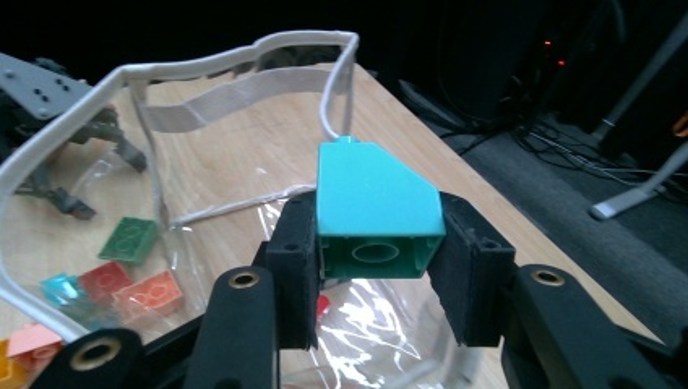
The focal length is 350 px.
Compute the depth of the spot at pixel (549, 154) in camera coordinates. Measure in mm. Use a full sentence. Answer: The spot at pixel (549, 154) appears at a camera distance of 1745 mm.
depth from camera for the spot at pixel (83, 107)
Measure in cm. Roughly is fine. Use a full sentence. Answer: Looking through the camera, the spot at pixel (83, 107) is about 20 cm away.
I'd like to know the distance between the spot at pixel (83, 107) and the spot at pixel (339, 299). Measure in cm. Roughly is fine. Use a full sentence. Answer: Taking depth into account, the spot at pixel (83, 107) and the spot at pixel (339, 299) are 26 cm apart.
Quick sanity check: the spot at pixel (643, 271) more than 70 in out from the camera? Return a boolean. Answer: false
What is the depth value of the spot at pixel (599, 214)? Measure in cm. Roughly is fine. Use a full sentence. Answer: From the viewpoint of this photo, the spot at pixel (599, 214) is 145 cm away.
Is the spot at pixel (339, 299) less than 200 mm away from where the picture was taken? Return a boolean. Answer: false
